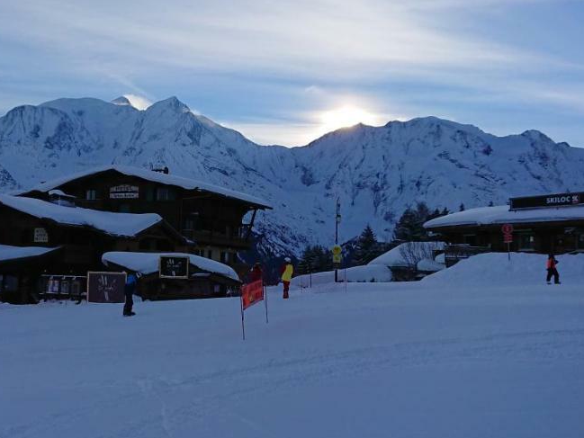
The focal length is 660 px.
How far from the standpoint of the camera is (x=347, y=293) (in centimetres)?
2625

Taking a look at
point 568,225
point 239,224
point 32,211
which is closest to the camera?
point 32,211

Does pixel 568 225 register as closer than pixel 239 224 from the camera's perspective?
Yes

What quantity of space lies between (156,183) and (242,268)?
973 centimetres

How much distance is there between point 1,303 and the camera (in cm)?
2772

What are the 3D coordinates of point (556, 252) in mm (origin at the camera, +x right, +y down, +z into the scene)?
(17574, 2287, 47863)

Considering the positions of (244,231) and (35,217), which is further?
(244,231)

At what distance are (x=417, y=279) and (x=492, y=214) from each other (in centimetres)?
766

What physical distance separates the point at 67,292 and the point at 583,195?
3779cm

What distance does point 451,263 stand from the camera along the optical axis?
45.0 meters

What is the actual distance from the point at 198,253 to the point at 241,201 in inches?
264

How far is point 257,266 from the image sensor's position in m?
18.7

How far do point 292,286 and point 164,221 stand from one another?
9687mm

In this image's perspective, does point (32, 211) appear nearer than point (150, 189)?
Yes

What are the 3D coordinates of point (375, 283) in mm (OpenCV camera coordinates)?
(4151, 3300, 34543)

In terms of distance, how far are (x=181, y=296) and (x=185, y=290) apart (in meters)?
0.71

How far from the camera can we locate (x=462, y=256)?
45372 millimetres

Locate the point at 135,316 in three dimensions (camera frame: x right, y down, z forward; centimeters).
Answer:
(-474, 296, 1961)

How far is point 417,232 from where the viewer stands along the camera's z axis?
258 feet

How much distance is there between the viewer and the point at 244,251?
62.8 m

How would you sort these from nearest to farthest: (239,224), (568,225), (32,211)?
1. (32,211)
2. (568,225)
3. (239,224)

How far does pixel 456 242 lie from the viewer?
55.4 m

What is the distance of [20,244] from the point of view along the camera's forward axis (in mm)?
38834
